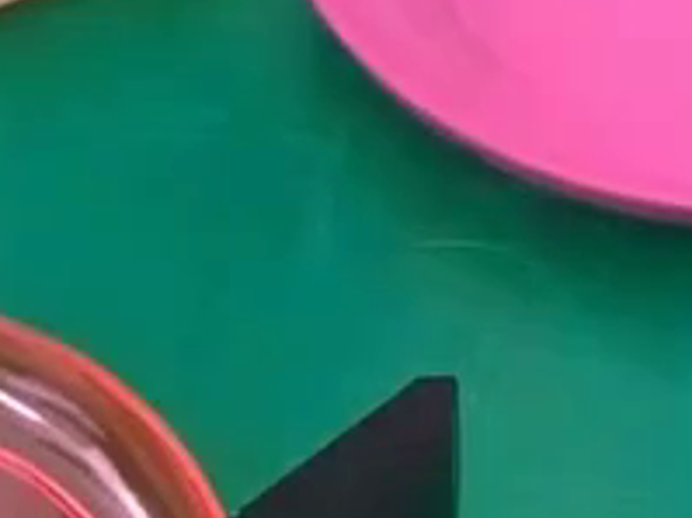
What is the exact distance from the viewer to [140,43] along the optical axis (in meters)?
0.268

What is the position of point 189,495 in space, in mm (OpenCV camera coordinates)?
(-24, 38, 191)

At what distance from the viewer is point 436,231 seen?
0.233 meters

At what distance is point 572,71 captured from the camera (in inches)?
9.62

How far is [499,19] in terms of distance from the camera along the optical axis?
25.5 centimetres

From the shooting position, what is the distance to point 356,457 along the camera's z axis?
87mm

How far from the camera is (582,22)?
0.829 ft

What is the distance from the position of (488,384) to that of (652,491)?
1.43 inches

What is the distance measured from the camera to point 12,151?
0.833 ft

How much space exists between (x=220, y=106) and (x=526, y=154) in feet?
0.246

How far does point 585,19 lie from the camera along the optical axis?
25.3cm

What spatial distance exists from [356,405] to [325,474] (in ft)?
0.432

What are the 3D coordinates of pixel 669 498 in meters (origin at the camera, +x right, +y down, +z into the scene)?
(0.058, 0.043, 0.198)

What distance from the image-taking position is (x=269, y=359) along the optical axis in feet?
0.725

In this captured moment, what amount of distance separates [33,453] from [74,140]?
0.074 metres

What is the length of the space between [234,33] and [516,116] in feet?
0.236

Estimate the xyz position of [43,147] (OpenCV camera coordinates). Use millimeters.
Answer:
(-63, -24, 254)
